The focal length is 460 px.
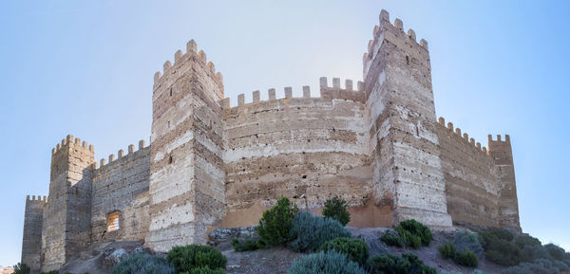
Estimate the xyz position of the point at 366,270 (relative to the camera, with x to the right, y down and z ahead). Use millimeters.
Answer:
(2000, 3298, 11312)

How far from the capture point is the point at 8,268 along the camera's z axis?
152ft

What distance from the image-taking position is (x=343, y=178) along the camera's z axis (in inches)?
785

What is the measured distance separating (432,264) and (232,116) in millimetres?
11594

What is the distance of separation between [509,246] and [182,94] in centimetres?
1446

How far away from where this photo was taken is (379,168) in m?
19.1

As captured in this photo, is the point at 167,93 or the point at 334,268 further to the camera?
the point at 167,93

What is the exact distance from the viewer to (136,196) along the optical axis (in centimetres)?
2308

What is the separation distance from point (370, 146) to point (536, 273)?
8.14m

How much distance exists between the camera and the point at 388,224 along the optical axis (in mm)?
17312

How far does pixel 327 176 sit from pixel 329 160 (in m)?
0.73

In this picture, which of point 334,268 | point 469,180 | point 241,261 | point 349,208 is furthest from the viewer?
point 469,180

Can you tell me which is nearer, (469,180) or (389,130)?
(389,130)

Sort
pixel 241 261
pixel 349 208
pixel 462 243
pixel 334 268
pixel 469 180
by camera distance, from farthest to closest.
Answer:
pixel 469 180
pixel 349 208
pixel 462 243
pixel 241 261
pixel 334 268

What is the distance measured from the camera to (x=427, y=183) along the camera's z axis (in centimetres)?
1822

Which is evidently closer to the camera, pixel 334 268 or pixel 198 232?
pixel 334 268

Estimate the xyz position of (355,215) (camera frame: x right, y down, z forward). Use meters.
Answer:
(2.96, 3.30, 19.22)

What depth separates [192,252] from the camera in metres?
12.6

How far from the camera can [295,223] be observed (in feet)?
47.0

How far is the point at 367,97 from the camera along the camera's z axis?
70.8 ft

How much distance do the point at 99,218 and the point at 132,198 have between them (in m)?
3.18

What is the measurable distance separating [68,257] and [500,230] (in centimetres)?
2085

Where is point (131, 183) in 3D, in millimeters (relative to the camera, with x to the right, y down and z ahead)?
(-7910, 2400, 23688)
